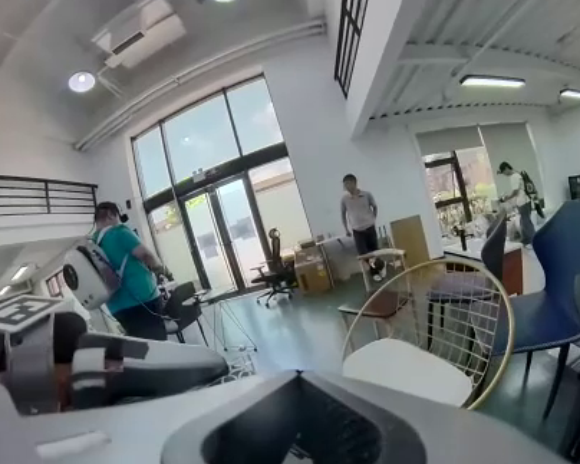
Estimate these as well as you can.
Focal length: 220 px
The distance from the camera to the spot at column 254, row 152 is 4.18 m.
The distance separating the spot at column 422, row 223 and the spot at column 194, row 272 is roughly 4.62 m.
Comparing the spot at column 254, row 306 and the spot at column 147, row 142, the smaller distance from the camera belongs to the spot at column 254, row 306.
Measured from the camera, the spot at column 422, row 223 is 3.53 m away.
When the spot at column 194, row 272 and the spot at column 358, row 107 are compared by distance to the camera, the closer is the spot at column 358, row 107.
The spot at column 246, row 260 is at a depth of 4.24 m.
